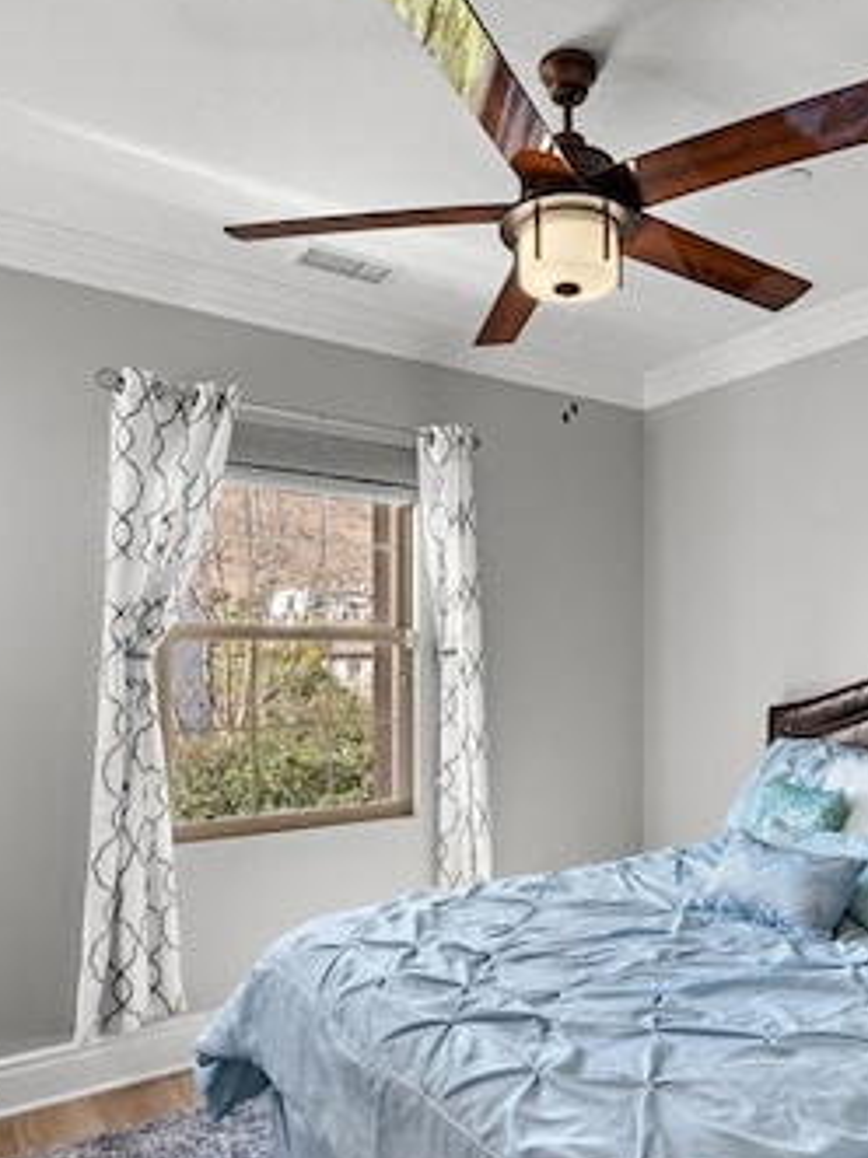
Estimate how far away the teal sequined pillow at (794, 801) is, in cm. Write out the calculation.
Edges: (755, 805), (847, 809)
True size ≈ 27.6 cm
Apparent size = √((847 − 755)² + (809 − 805)²) = 92 px
Focal length ≈ 980 px
Depth = focal length × true size / apparent size = 980 × 27.6 / 92 = 294.0 cm
